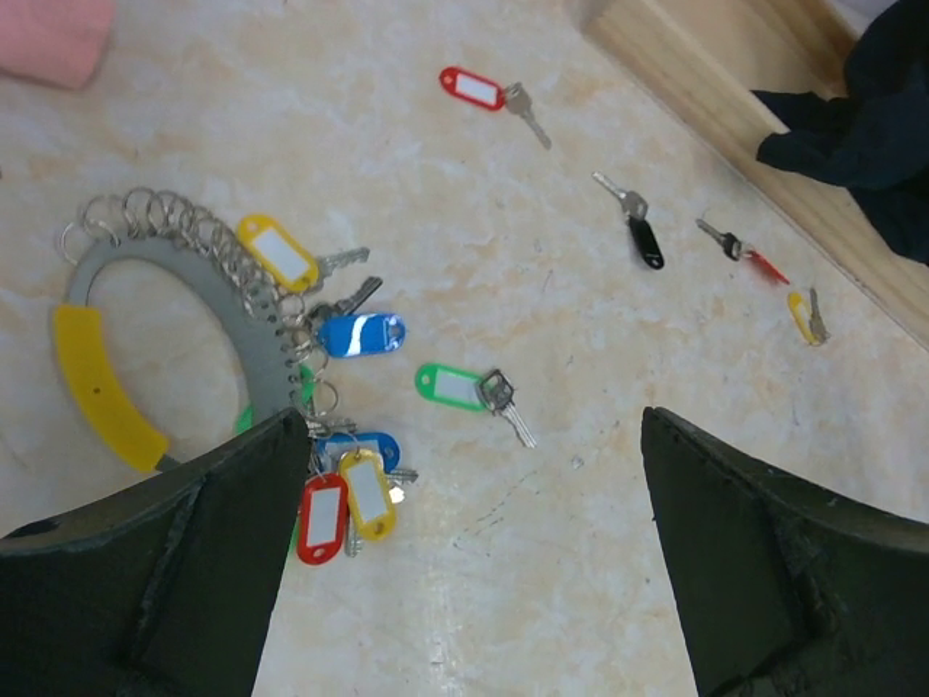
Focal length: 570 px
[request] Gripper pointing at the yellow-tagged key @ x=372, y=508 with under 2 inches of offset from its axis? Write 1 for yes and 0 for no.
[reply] 0
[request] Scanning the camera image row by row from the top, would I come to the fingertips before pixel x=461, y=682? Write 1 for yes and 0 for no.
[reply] 1
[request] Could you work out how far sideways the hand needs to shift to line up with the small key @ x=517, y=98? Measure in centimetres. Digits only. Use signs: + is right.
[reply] 2.9
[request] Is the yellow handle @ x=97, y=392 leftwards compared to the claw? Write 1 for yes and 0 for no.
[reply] 1
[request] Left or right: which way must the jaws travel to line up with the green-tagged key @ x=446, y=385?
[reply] left
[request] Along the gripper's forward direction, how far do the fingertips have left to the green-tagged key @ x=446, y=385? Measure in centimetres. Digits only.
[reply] 11.3
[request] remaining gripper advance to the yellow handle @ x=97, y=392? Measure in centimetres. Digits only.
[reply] 5.8
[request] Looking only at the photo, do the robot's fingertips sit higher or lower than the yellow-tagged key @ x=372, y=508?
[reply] higher
